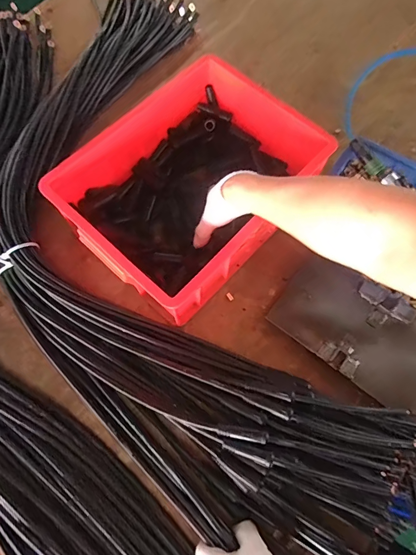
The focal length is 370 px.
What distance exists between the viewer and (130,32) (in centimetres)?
89.0

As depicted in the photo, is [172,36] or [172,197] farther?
[172,36]

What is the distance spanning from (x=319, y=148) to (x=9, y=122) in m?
0.642

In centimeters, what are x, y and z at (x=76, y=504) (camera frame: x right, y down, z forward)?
(-18.6, 32.1, 52.9)

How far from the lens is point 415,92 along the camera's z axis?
856 mm

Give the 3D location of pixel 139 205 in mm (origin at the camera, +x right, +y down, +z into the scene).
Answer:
(-127, -133, 690)

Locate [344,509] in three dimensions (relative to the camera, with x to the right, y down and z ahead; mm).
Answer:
(198, 336, 541)

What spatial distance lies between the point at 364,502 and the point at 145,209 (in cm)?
59.0

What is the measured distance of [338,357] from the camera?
0.613 metres

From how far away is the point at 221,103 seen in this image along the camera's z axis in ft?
2.440

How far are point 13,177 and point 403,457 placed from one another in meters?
0.793

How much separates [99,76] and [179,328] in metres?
0.598

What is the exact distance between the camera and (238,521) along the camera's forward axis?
53.4 centimetres

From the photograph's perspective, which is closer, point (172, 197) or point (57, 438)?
point (57, 438)

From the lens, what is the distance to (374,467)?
553mm

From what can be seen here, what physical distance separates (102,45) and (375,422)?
0.949 meters

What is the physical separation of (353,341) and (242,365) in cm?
19.8

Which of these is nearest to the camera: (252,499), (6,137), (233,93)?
(252,499)

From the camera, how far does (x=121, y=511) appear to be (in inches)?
21.05

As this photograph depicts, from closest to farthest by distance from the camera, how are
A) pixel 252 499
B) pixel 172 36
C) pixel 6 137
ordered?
pixel 252 499 < pixel 6 137 < pixel 172 36

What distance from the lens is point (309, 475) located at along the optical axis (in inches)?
21.07

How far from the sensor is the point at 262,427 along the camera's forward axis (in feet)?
1.738

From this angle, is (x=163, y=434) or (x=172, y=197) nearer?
(x=163, y=434)
